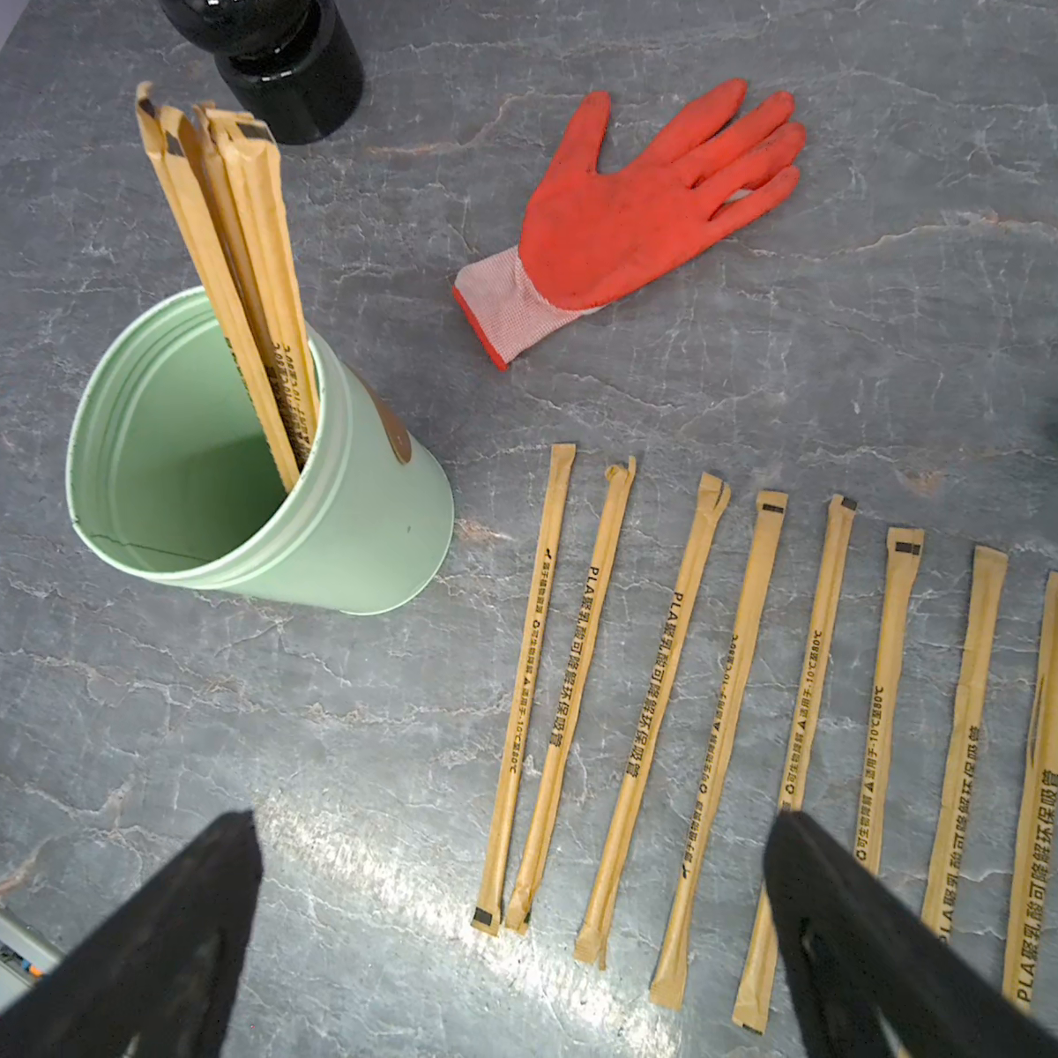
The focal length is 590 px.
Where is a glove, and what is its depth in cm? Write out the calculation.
Location: (610, 229)
Edges: (454, 287), (782, 92)
Size in the image = √((782 − 454)² + (287 − 92)²) = 382 px
True size ≈ 22.0 cm
Depth = focal length × true size ÷ size in the image = 590 × 22.0 ÷ 382 = 34.0 cm
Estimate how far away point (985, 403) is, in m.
0.308
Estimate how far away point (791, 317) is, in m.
0.337
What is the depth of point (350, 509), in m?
0.226
